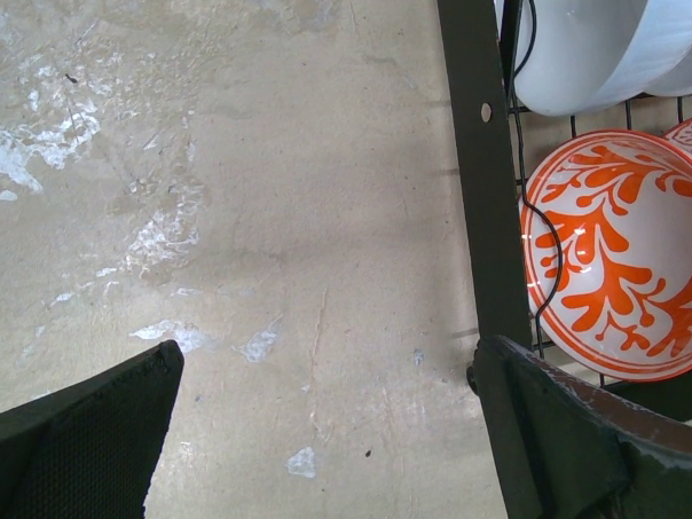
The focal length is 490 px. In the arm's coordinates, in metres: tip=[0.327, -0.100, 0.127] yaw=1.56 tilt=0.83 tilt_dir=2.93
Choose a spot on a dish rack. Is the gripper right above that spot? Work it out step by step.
Dish rack: at (492, 117)
Spot straight below the gripper: (299, 307)
Error right in the picture ≈ 0.074 m
Error up in the picture ≈ 0.087 m
Picture right, in the arm's axes = (cos(yaw), sin(yaw)) = (cos(1.56), sin(1.56)) = (0.011, 1.000)
Picture up, in the arm's axes = (-sin(yaw), cos(yaw)) = (-1.000, 0.011)
Move = error right × picture right + error up × picture up = 0.074 × (0.011, 1.000) + 0.087 × (-1.000, 0.011) = (-0.086, 0.075) m
New position = tip + move = (0.327, -0.100) + (-0.086, 0.075) = (0.241, -0.025) m
Distance to move = √((-0.086)² + 0.075²) = 0.114 m
Lined up (within 0.02 m)? 0.114 ≥ 0.02, so no
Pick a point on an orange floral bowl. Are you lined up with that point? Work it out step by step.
Orange floral bowl: at (643, 211)
Spot straight below the gripper: (299, 307)
Error right in the picture ≈ 0.167 m
Error up in the picture ≈ 0.052 m
Picture right, in the arm's axes = (cos(yaw), sin(yaw)) = (cos(1.56), sin(1.56)) = (0.011, 1.000)
Picture up, in the arm's axes = (-sin(yaw), cos(yaw)) = (-1.000, 0.011)
Move = error right × picture right + error up × picture up = 0.167 × (0.011, 1.000) + 0.052 × (-1.000, 0.011) = (-0.050, 0.168) m
New position = tip + move = (0.327, -0.100) + (-0.050, 0.168) = (0.277, 0.068) m
Distance to move = √((-0.050)² + 0.168²) = 0.175 m
Lined up (within 0.02 m)? 0.175 ≥ 0.02, so no
